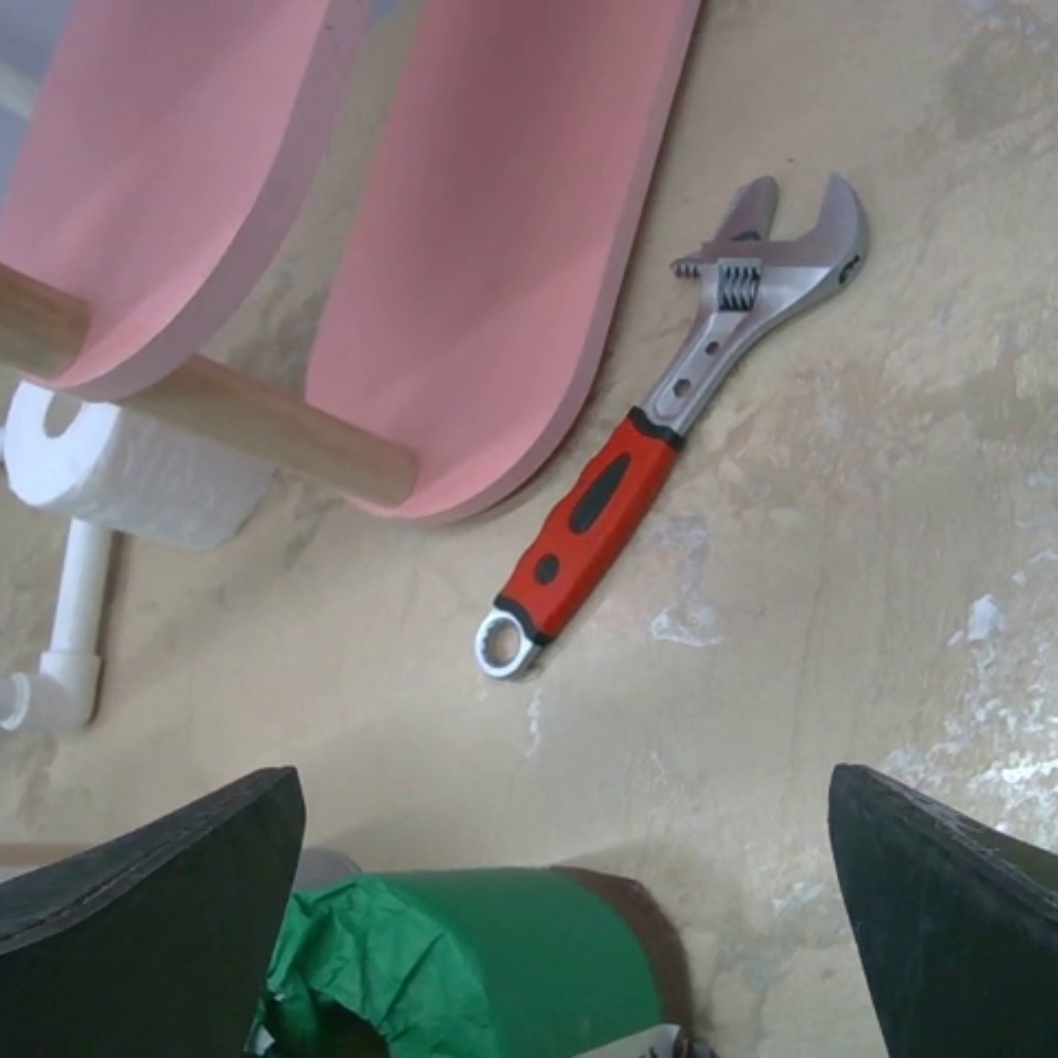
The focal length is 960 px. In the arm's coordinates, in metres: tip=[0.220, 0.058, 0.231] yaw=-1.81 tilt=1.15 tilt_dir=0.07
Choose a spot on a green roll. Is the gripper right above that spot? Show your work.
Green roll: pixel (488, 964)
Spot straight below the gripper: (932, 814)
Offset right in the image: about -0.104 m
Offset up in the image: about -0.042 m
Image right, in the arm's axes = (cos(yaw), sin(yaw)) = (cos(-1.81), sin(-1.81)) = (-0.237, -0.972)
Image up, in the arm's axes = (-sin(yaw), cos(yaw)) = (0.972, -0.237)
Move = offset right * image right + offset up * image up = -0.104 * (-0.237, -0.972) + (-0.042) * (0.972, -0.237) = (-0.016, 0.111) m
Goal = tip + move = (0.220, 0.058) + (-0.016, 0.111) = (0.204, 0.169) m
Length of the move = sqrt((-0.016)^2 + 0.111^2) = 0.112 m
Lined up (within 0.02 m)? 0.112 >= 0.02, so no
